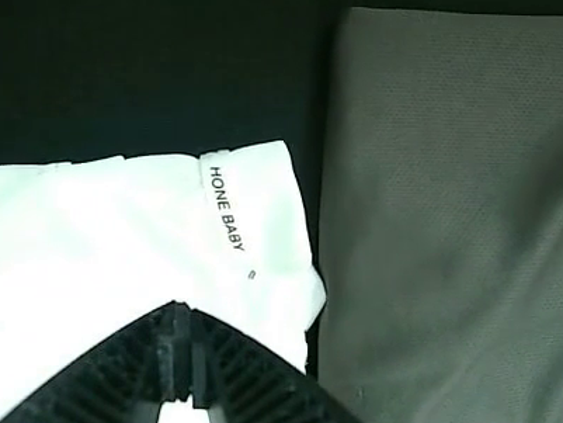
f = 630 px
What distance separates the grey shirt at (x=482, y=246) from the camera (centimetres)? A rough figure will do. 20 centimetres or so.
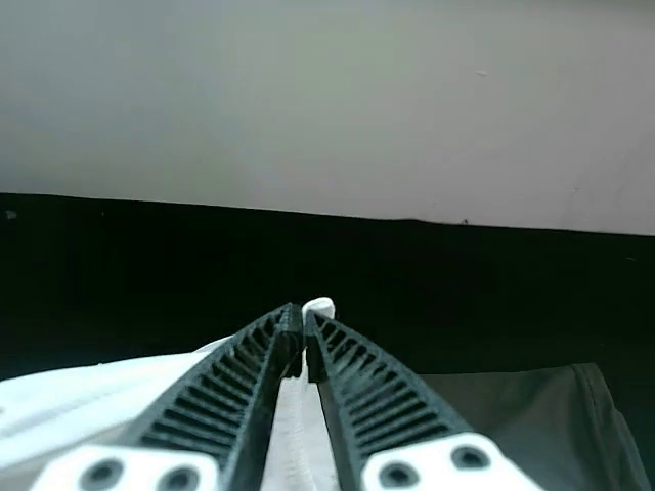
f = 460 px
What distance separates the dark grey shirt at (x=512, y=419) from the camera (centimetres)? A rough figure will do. 31 centimetres or so.
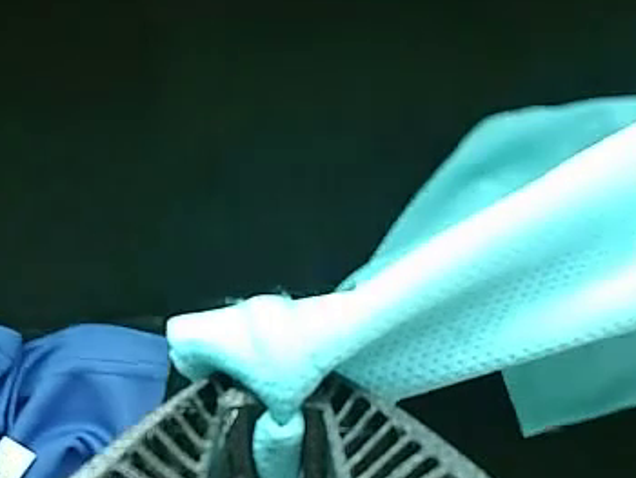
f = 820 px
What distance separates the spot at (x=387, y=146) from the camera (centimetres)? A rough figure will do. 38 centimetres or so.
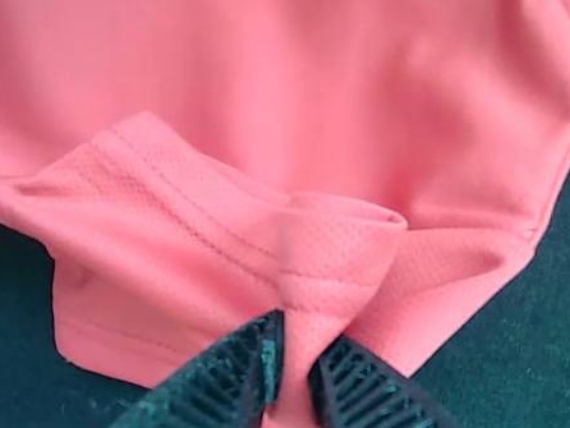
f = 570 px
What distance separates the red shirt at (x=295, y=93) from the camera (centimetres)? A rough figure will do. 18 centimetres or so.
